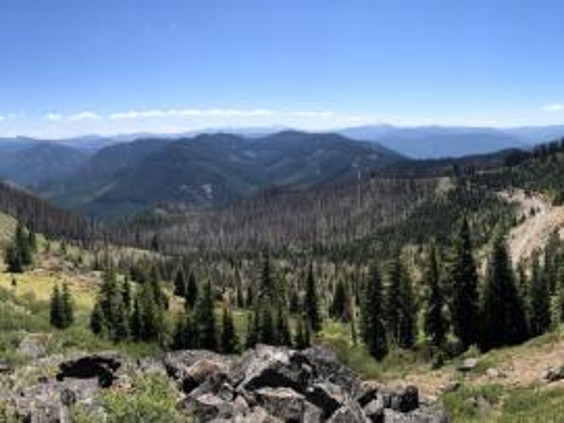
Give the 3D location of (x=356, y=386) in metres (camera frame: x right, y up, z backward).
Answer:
(2.74, -6.33, -27.73)

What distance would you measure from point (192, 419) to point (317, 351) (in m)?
7.75

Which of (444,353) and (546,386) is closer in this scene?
(546,386)

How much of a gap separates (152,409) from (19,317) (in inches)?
2066

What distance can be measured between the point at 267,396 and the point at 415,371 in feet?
134

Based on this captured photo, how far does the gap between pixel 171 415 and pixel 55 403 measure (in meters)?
3.14

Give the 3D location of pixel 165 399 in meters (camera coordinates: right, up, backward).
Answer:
(-3.48, -5.62, -23.19)

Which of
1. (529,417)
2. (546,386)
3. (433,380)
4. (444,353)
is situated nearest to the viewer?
(529,417)

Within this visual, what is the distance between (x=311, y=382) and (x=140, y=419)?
22.0 ft

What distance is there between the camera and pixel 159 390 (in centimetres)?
2419

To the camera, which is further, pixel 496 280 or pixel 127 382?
pixel 496 280

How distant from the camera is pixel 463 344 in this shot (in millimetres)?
72466

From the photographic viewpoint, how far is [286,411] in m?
23.4

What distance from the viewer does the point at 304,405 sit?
2360cm

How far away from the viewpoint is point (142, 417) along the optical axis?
21.2 m

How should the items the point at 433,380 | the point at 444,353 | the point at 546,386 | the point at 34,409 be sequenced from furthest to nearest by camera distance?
the point at 444,353, the point at 433,380, the point at 546,386, the point at 34,409

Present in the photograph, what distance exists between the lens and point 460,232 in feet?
234

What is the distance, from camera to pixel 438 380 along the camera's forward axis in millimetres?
52105

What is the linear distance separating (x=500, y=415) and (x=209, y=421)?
17.1m

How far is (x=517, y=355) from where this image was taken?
5150 centimetres

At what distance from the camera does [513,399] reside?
119 ft

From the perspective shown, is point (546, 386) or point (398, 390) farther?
point (546, 386)

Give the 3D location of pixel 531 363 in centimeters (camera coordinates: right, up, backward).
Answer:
(1558, -945, -4723)
